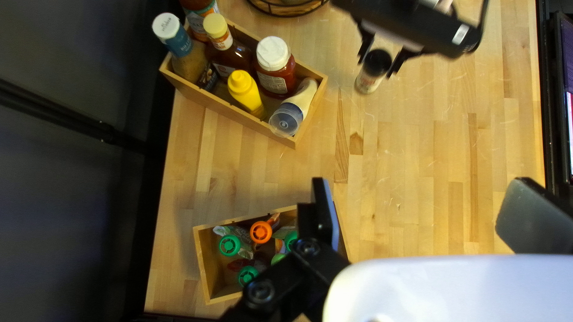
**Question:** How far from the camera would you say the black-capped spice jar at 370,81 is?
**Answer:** approximately 54.8 cm

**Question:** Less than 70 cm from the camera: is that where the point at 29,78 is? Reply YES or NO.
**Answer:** YES

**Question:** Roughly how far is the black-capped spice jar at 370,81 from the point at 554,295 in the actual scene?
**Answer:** approximately 51.8 cm

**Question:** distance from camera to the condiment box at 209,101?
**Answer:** approximately 60.8 cm

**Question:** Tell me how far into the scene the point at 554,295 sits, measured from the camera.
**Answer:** approximately 7.0 cm

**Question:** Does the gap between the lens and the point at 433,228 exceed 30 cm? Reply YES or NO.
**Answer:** YES

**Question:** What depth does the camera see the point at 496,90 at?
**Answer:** approximately 64.7 cm

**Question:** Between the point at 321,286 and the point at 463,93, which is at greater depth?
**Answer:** the point at 463,93

